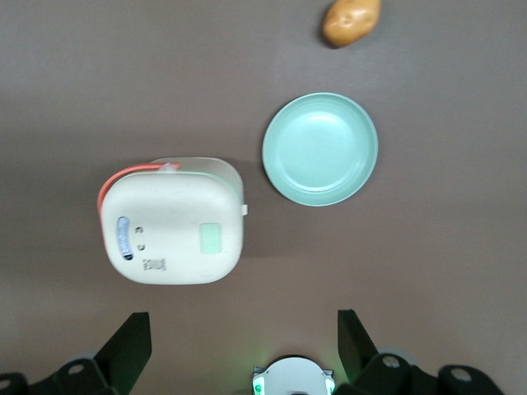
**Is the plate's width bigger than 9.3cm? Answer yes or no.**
yes

